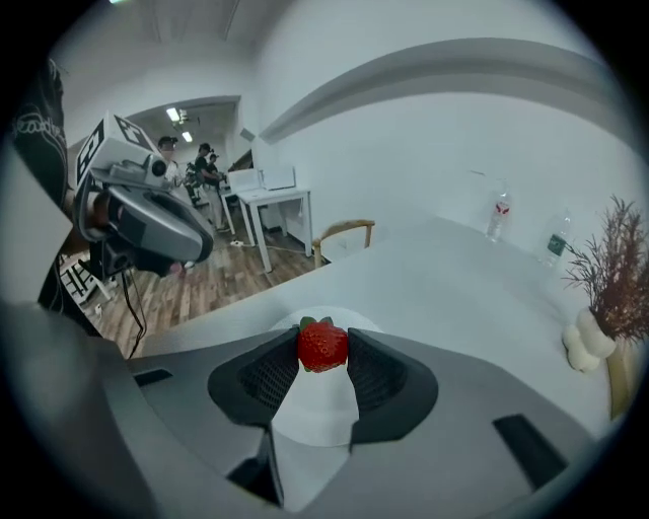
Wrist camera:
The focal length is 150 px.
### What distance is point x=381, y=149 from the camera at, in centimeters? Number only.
70

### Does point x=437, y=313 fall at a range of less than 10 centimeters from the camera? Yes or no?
No

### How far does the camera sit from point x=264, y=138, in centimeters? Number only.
170

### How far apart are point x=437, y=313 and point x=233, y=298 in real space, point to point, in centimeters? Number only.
145

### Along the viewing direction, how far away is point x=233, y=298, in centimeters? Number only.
122

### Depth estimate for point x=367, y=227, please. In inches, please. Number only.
31

